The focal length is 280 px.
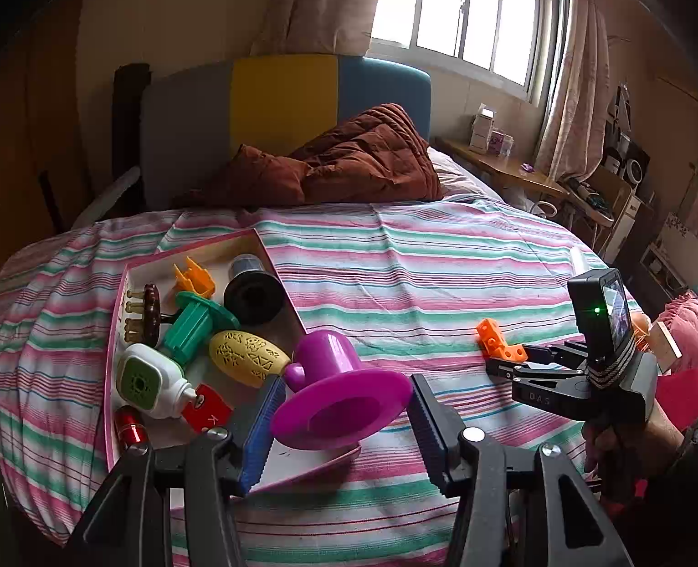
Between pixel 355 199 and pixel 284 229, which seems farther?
pixel 355 199

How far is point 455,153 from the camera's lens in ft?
3.557

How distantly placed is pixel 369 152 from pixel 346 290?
0.383 meters

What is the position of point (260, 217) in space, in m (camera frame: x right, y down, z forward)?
(-0.141, -0.108, 0.426)

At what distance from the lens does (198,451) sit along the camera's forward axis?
58 millimetres

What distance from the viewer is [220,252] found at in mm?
335

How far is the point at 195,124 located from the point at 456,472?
1.100 meters

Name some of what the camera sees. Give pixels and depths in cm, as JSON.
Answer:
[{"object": "black reel", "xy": [253, 289], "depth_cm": 24.6}, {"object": "yellow egg", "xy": [248, 358], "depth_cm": 20.4}, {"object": "green spool", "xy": [198, 321], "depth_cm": 22.0}, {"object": "orange blocks", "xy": [496, 337], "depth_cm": 26.6}, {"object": "pink-rimmed tray", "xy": [118, 305], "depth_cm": 23.1}, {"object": "brown quilt", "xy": [351, 164], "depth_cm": 48.5}]

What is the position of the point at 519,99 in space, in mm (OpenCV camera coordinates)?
(991, -1102, 1152)

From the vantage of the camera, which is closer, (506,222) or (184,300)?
(184,300)

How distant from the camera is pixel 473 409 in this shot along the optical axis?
8.59 inches

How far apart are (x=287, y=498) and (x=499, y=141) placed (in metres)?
1.547

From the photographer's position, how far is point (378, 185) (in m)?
0.498

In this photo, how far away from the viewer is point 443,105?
114.6 cm

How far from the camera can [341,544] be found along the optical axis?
126 millimetres

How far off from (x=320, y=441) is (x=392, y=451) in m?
0.112

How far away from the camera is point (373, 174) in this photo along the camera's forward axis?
49.0cm
